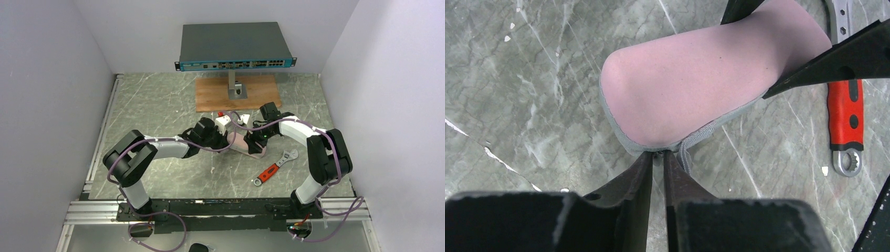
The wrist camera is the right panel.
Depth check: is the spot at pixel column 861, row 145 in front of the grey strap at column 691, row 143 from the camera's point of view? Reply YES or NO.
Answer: NO
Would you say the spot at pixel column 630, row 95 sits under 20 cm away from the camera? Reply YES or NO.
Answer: YES
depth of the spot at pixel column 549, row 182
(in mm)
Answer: 166 mm
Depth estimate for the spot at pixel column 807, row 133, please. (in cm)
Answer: 22.7 cm
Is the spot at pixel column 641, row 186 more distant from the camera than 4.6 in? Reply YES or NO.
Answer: NO
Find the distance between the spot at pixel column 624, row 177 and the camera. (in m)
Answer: 0.094 m
